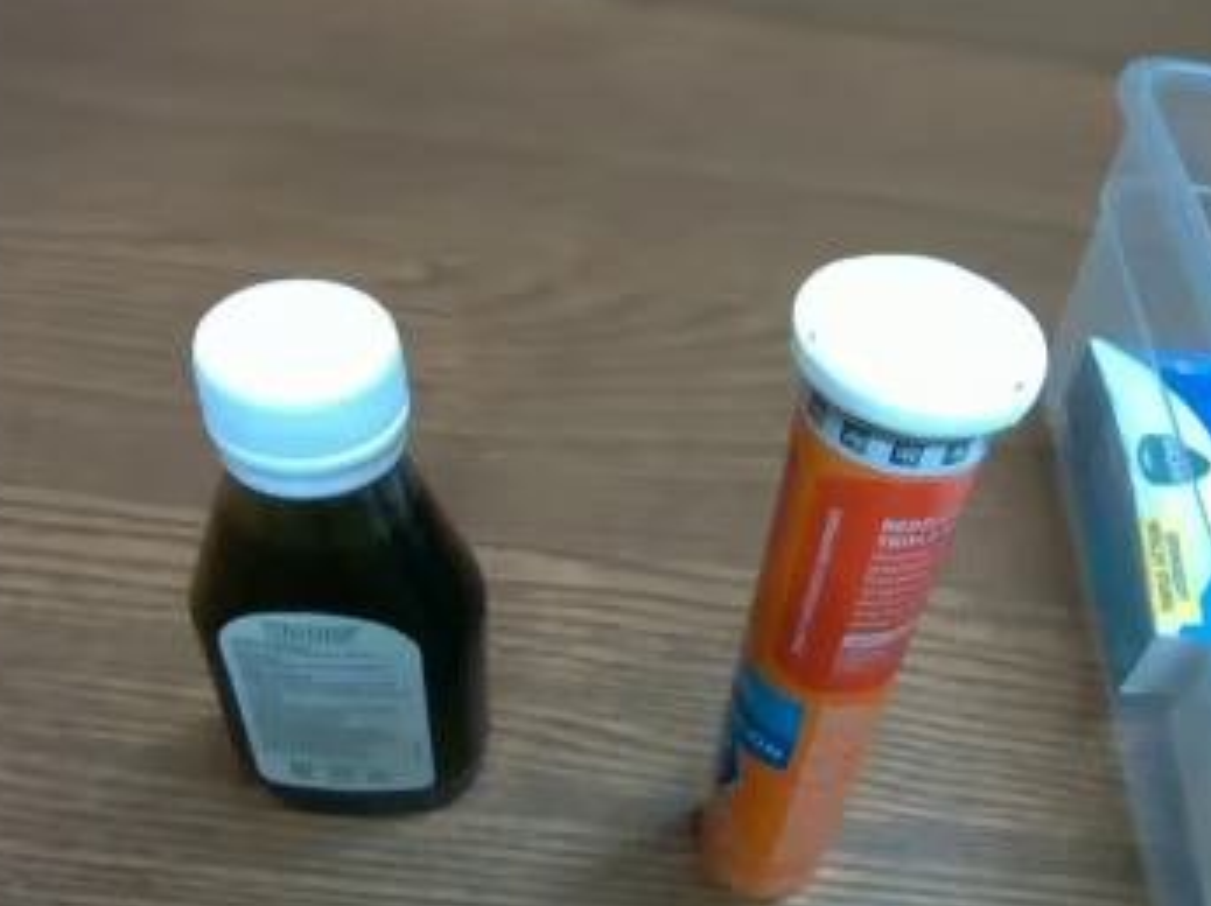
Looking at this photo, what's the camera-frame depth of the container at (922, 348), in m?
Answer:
Around 0.145 meters.
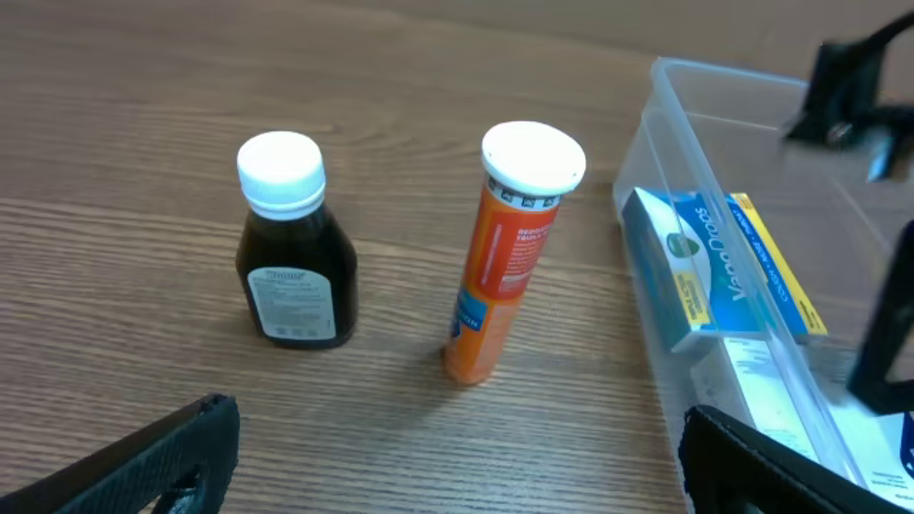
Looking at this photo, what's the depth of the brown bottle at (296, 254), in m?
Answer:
Around 0.186 meters.
